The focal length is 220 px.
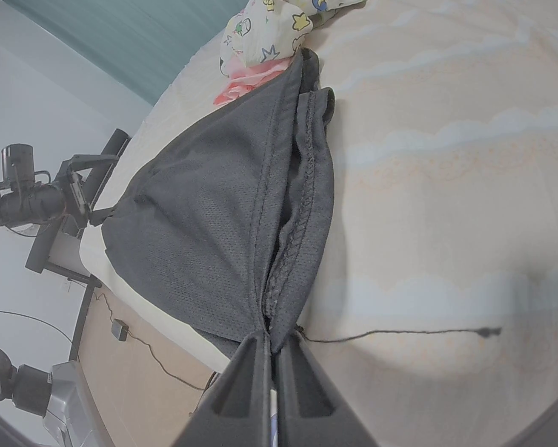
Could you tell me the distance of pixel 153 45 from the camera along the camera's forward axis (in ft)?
4.583

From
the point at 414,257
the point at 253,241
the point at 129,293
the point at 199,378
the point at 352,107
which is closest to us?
the point at 414,257

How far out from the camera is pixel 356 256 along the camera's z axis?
9.5cm

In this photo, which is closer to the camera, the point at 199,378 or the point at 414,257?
the point at 414,257

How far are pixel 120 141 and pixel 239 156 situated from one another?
2470 millimetres

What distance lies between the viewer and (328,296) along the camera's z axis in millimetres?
95

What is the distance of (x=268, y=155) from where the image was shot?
0.125 meters

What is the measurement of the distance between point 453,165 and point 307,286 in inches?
3.34

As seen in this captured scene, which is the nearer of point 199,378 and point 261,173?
point 261,173

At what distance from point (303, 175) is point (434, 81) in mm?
102

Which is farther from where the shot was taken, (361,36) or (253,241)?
(361,36)

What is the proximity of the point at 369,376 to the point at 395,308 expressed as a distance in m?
0.028

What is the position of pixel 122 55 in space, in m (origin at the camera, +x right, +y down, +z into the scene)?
(-1.473, -1.595, 1.458)

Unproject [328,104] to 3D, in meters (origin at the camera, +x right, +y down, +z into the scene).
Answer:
(0.033, -0.079, 0.134)

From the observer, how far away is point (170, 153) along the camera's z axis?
23.3 cm

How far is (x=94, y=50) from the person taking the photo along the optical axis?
1351 mm

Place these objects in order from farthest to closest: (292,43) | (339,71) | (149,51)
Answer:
(149,51) > (292,43) > (339,71)

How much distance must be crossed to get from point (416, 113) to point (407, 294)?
0.315 ft

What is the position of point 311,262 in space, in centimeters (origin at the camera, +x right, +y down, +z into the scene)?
(1.4, 1.7, 9.5)

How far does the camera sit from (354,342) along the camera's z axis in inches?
3.19

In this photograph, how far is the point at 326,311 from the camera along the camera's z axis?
9.3 centimetres

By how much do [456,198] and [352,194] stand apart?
0.049 m

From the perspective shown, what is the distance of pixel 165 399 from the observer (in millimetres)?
728
